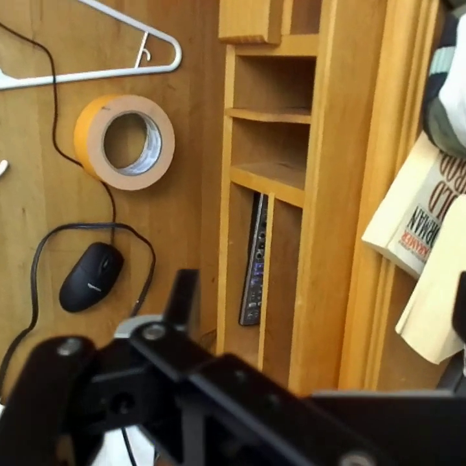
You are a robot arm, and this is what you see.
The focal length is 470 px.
If they were matching objects, which would take up more pixels in this wrist-camera shot, the mouse located at <90, 280> or the book located at <438, 175>?

the book

Is the horizontal gap from the mouse located at <90, 280> to the left edge bigger than half the image width?

no

When adding a border on one side to centre the mouse located at <90, 280>, which side is left without a border, left or right?

right

Moving a pointer leftward across the image, is the book located at <438, 175> reached after the tape roll located at <131, 178>?

no

Suppose the camera faces due south. Is the tape roll located at <131, 178> on the east or west side of the book located at <438, 175>?

east

If y increases upward from the bottom of the image, is the y of the book located at <438, 175> minus the y of the mouse located at <90, 280> negative or positive?

positive

